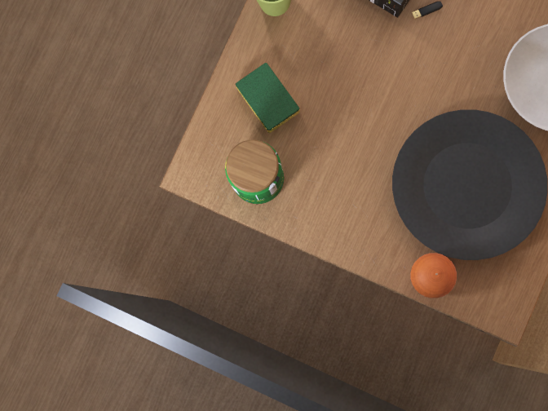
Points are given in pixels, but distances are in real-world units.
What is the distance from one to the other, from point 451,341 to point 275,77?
85.1 centimetres

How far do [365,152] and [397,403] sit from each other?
0.762 m

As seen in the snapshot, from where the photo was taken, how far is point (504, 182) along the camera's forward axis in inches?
54.47

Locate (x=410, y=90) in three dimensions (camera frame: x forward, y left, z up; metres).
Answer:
(1.418, -0.228, 0.193)

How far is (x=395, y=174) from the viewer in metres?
1.380

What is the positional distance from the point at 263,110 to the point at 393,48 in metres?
0.245

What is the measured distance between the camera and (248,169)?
129.2 cm

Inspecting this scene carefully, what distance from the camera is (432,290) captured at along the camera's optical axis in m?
1.313

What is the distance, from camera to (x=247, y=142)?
129.8 cm

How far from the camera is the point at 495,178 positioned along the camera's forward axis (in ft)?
4.545

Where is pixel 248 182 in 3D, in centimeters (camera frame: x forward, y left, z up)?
(128.9, 3.9, 3.5)

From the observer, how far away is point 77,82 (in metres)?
2.086

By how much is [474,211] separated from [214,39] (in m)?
0.943

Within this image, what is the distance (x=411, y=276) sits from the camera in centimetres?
133.7

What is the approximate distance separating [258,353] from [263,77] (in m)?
0.515

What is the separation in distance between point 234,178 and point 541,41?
560 mm

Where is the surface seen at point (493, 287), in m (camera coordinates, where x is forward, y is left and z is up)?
(1.365, -0.353, -0.131)

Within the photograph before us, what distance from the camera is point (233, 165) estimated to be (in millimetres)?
1294
